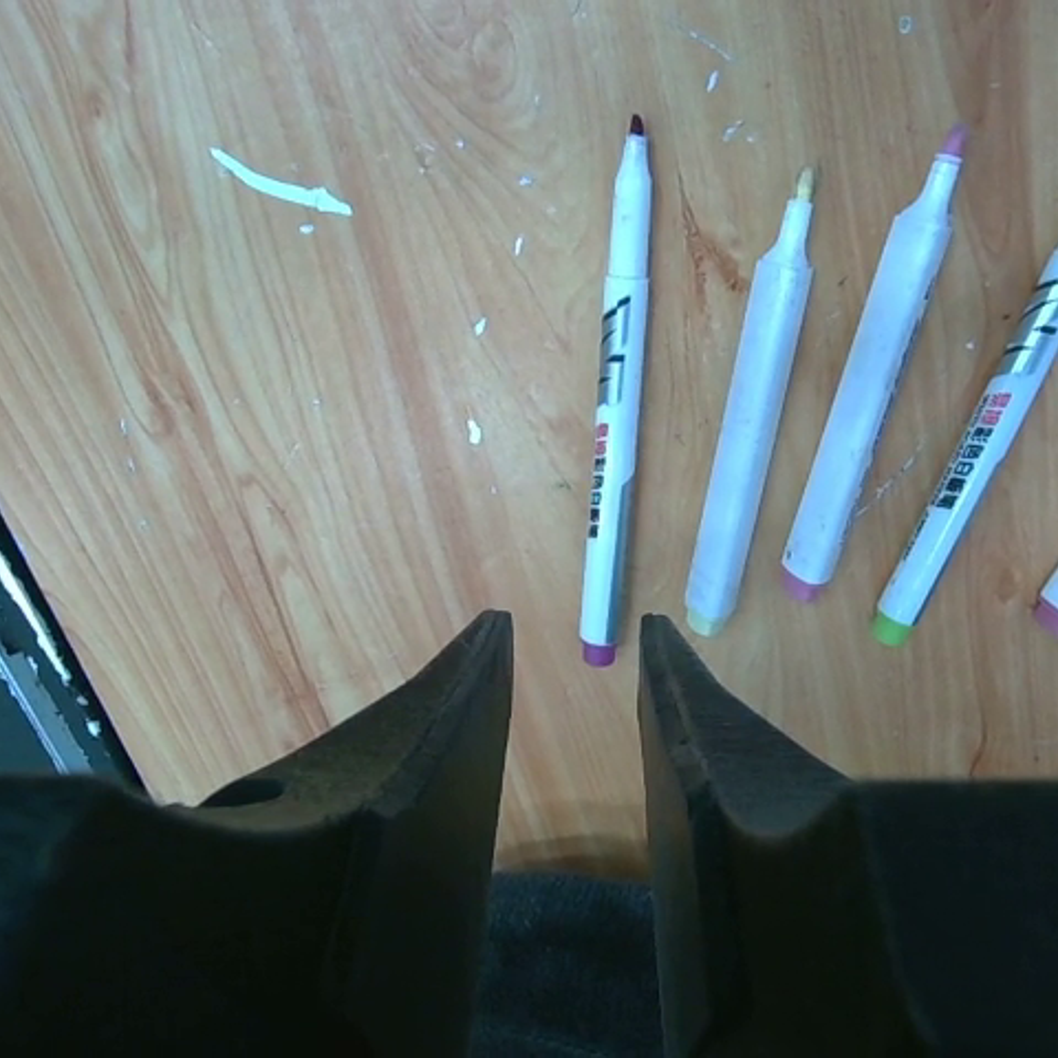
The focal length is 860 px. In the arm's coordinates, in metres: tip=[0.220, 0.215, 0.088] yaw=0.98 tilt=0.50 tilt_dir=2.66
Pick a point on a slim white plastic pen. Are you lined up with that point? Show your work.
Slim white plastic pen: pixel (624, 287)
Going straight down, the gripper lands at: (599, 507)
Error right in the image ≈ 0.006 m
Error up in the image ≈ 0.052 m
Image right, in the arm's axes = (cos(yaw), sin(yaw)) = (cos(0.98), sin(0.98)) = (0.557, 0.830)
Image up, in the arm's axes = (-sin(yaw), cos(yaw)) = (-0.830, 0.557)
Move = error right * image right + error up * image up = 0.006 * (0.557, 0.830) + 0.052 * (-0.830, 0.557) = (-0.040, 0.034) m
Target = tip + move = (0.220, 0.215) + (-0.040, 0.034) = (0.180, 0.249) m
Distance to move = sqrt((-0.040)^2 + 0.034^2) = 0.052 m
Lined up (within 0.02 m)? 0.052 >= 0.02, so no
